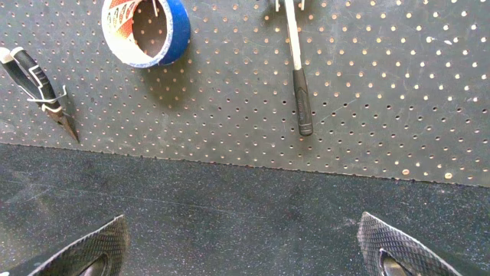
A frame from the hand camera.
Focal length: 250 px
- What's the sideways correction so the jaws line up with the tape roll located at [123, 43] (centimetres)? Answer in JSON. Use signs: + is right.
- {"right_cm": -15.6}
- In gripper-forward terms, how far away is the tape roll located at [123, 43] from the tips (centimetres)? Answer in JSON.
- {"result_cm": 25.8}
